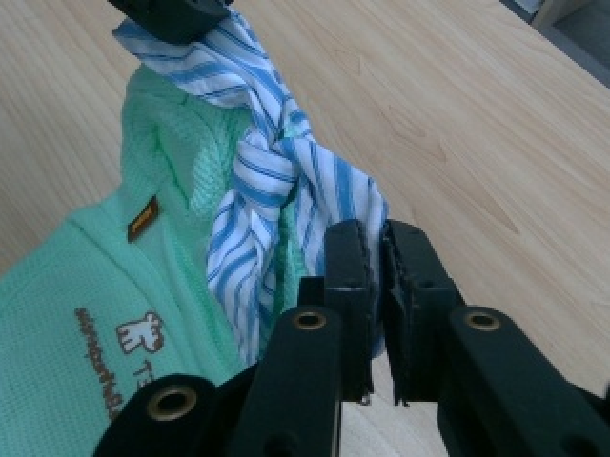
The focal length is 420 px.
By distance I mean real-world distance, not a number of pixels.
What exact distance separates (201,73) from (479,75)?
294 millimetres

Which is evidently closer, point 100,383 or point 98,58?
point 100,383

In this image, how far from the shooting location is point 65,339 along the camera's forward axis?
0.220 meters

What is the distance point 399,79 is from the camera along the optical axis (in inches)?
12.85

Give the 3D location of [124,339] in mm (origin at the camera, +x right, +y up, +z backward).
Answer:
(-92, -58, -221)

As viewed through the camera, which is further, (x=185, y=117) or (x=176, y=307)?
(x=176, y=307)

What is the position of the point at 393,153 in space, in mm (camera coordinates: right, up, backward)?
(64, 54, -292)

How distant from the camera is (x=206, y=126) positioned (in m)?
0.138

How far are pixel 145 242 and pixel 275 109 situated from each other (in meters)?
0.155

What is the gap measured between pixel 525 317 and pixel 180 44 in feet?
0.777

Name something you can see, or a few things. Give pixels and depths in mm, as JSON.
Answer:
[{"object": "cap", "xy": [77, 315], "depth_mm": 226}, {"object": "knot", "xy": [262, 157], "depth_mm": 101}]

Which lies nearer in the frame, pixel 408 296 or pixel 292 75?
pixel 408 296

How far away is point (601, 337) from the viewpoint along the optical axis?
0.241 metres

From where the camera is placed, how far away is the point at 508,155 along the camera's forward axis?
0.983 feet

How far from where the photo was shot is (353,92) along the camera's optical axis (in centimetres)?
31.5

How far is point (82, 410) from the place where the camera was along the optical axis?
206 millimetres

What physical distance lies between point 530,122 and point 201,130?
0.925 feet

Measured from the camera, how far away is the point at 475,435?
0.193 feet
